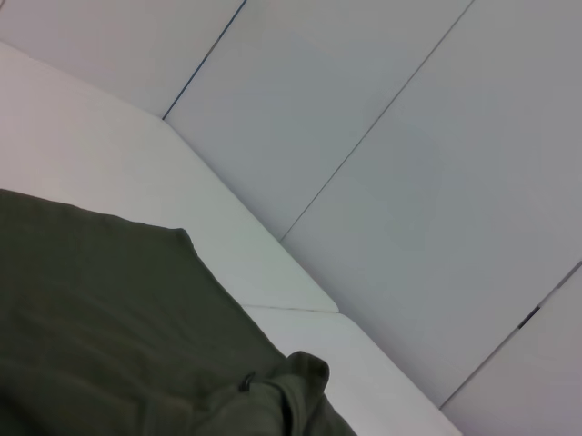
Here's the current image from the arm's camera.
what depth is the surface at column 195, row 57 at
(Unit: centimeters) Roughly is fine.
about 114cm
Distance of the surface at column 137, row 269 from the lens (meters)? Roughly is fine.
about 0.55m
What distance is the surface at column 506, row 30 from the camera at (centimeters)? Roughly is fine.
about 88cm
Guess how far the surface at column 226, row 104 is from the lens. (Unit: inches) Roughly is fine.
about 44in
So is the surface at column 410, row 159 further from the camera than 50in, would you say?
nope
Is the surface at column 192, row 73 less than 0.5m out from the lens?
nope
